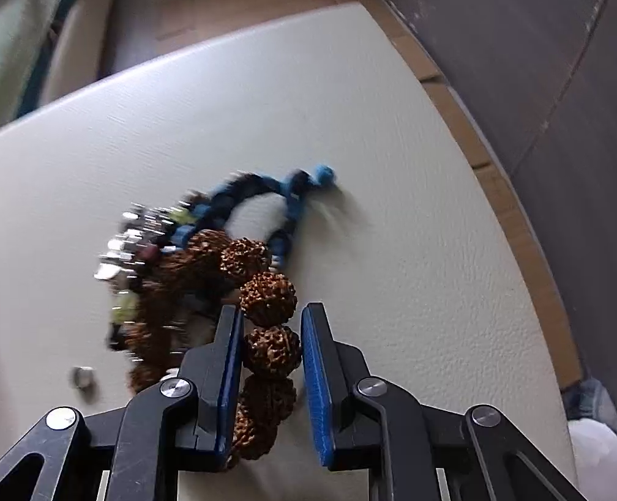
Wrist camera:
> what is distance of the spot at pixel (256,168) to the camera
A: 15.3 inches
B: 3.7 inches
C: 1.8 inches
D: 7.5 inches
D
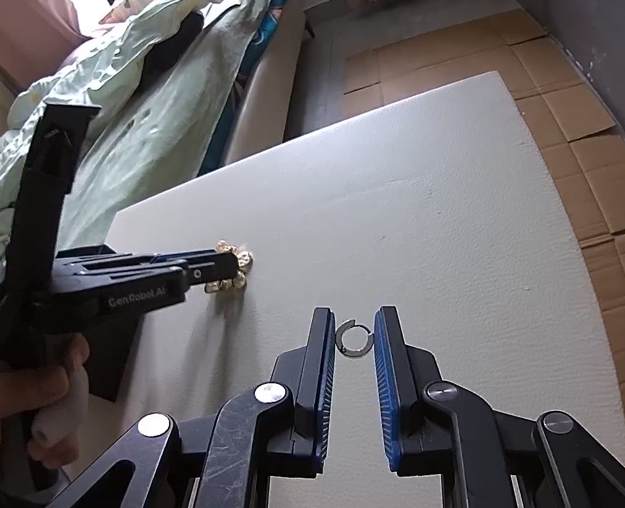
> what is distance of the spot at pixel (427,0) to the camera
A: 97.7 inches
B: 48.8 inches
B
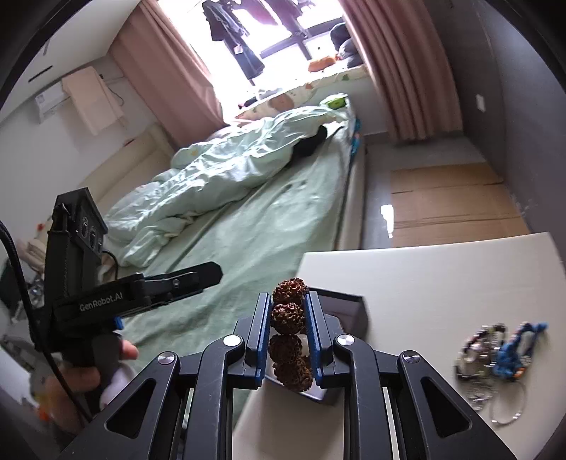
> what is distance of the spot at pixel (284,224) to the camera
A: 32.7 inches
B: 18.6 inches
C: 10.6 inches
B
